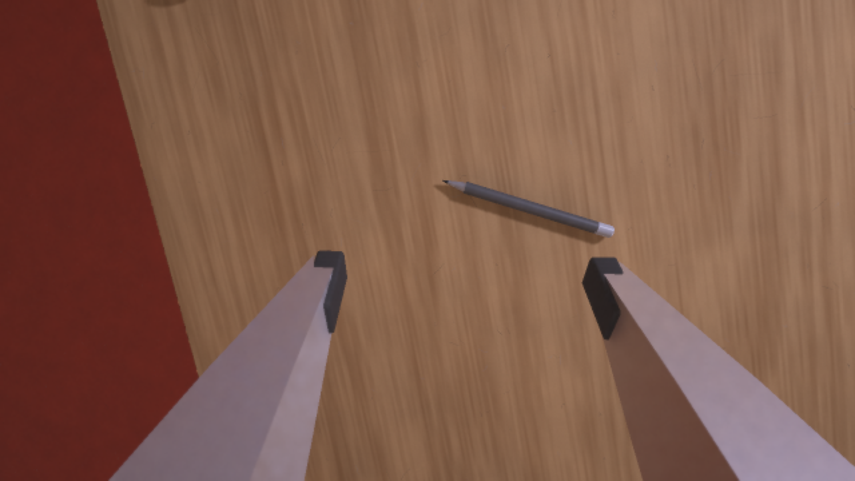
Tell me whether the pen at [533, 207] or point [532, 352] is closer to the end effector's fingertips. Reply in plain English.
Of the pen at [533, 207] and point [532, 352], the fingers are closer to the pen at [533, 207].

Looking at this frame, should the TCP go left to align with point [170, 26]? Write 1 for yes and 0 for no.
1

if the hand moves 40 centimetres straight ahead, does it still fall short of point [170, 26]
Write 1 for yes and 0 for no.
0

